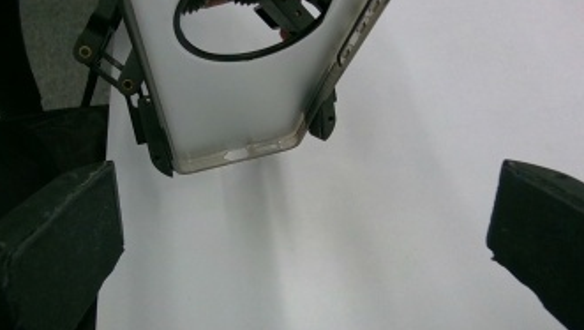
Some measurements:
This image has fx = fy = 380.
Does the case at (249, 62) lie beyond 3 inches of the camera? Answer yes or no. Yes.
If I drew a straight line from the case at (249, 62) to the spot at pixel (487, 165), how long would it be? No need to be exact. About 9 inches.
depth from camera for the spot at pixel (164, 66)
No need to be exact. About 5 inches.
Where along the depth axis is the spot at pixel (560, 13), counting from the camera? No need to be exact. About 16 inches.
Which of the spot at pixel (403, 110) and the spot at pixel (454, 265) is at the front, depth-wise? The spot at pixel (454, 265).
